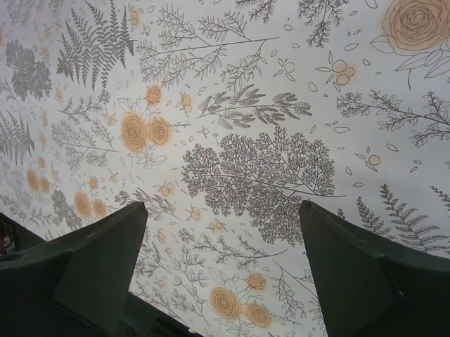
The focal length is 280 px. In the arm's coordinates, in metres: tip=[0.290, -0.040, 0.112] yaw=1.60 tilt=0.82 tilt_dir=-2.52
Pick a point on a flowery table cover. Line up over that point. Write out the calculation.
Flowery table cover: at (219, 112)
Spot straight below the gripper: (286, 171)
Gap right in the image ≈ -0.066 m
Gap up in the image ≈ 0.048 m
Image right, in the arm's axes = (cos(yaw), sin(yaw)) = (cos(1.60), sin(1.60)) = (-0.029, 1.000)
Image up, in the arm's axes = (-sin(yaw), cos(yaw)) = (-1.000, -0.029)
Move = gap right × image right + gap up × image up = -0.066 × (-0.029, 1.000) + 0.048 × (-1.000, -0.029) = (-0.046, -0.067) m
Target = tip + move = (0.290, -0.040) + (-0.046, -0.067) = (0.244, -0.107) m
Length of the move = √((-0.046)² + (-0.067)²) = 0.081 m
Lined up before moving (within 0.02 m)? 0.081 ≥ 0.02, so no
